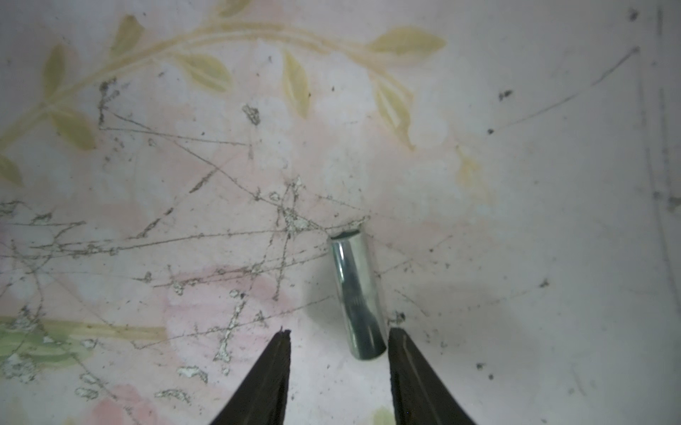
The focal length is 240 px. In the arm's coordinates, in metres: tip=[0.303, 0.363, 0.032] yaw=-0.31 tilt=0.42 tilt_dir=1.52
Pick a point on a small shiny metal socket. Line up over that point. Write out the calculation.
Small shiny metal socket: at (355, 294)
Where the gripper would land: (341, 329)
Error right in the image: about 0.007 m
Error up in the image: about 0.016 m
Image right, in the arm's axes = (cos(yaw), sin(yaw)) = (cos(-0.31), sin(-0.31)) = (0.952, -0.305)
Image up, in the arm's axes = (-sin(yaw), cos(yaw)) = (0.305, 0.952)
Move = error right * image right + error up * image up = 0.007 * (0.952, -0.305) + 0.016 * (0.305, 0.952) = (0.012, 0.013) m
Target = tip + move = (0.303, 0.363) + (0.012, 0.013) = (0.315, 0.376) m
Distance to move = sqrt(0.012^2 + 0.013^2) = 0.018 m
Lined up before the move (within 0.02 m)? 0.018 < 0.02, so yes
